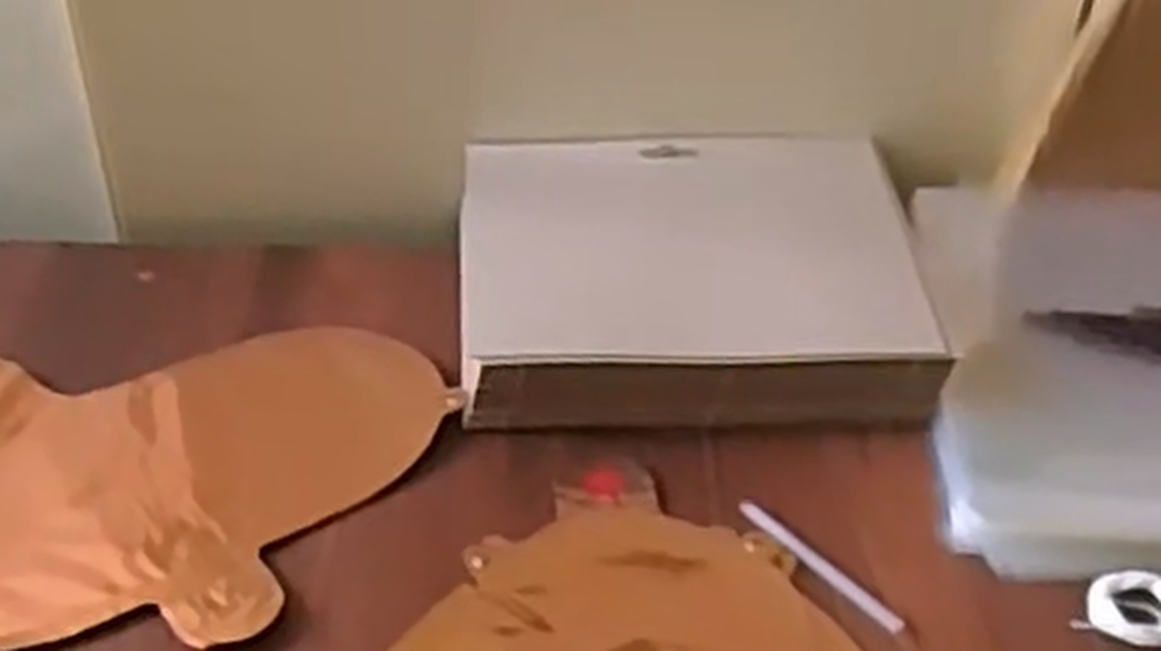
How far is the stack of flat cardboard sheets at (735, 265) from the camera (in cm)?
66.4
